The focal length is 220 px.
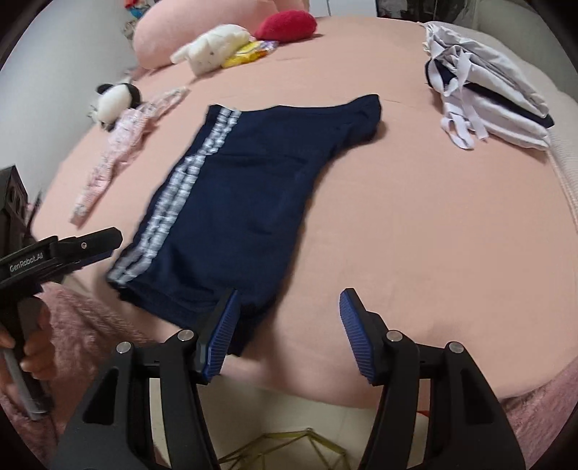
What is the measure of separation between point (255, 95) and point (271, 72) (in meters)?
0.11

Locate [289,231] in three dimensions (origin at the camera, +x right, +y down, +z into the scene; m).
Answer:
(0.001, -0.004, 0.176)

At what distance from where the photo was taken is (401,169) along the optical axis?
0.20 metres

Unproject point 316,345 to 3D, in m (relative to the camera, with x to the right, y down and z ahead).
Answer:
(0.019, 0.076, 0.143)

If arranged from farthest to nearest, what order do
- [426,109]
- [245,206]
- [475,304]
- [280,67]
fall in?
1. [280,67]
2. [426,109]
3. [245,206]
4. [475,304]

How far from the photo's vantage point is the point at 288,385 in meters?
0.13

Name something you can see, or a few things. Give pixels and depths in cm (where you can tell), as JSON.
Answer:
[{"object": "pink pillow", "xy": [173, 34]}, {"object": "bed", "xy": [415, 224], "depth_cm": 16.7}]

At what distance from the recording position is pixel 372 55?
0.35 m

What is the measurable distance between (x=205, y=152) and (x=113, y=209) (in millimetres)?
180

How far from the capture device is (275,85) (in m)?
0.33

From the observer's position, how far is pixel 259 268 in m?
0.17

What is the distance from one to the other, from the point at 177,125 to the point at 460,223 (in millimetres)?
445

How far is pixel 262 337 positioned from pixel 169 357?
0.328 ft

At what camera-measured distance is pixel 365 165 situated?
205 mm

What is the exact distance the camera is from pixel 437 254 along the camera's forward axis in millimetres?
151

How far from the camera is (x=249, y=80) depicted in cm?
36.8

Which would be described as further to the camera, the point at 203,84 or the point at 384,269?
the point at 203,84

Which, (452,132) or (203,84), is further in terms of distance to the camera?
(203,84)
